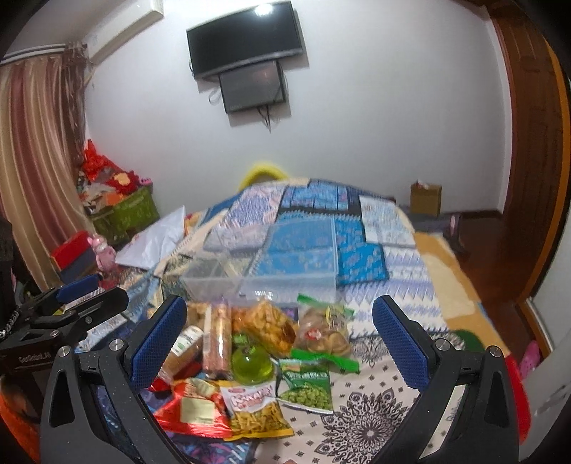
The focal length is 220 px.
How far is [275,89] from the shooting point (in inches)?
43.84

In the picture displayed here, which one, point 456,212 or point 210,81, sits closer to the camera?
point 210,81

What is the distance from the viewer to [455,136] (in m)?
1.098

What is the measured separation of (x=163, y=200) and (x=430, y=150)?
213.4 cm

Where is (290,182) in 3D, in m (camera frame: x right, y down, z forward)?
(0.040, -0.194, 0.771)

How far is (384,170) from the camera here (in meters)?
1.352

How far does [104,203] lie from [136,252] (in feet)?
2.238

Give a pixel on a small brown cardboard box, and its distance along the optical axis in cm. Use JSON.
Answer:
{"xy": [425, 199], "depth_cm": 111.1}

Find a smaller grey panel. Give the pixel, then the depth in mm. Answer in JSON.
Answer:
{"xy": [252, 86], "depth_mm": 1116}

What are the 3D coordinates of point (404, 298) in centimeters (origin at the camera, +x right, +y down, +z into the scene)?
(18.8, 9.3, 28.5)

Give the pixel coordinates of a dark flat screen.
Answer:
(244,39)

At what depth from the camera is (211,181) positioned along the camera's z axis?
5.125ft

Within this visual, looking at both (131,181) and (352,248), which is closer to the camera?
(352,248)

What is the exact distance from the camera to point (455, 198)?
4.397ft

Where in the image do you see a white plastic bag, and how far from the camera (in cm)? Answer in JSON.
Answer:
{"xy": [153, 243], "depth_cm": 93.3}

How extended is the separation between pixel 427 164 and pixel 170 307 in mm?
1710

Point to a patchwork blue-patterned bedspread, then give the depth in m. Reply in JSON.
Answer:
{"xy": [360, 257], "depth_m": 0.401}

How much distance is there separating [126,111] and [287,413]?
210.1cm

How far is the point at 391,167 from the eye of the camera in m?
1.335

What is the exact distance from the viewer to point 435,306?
0.856ft

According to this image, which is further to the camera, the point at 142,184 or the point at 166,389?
the point at 142,184

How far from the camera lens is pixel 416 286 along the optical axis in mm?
301
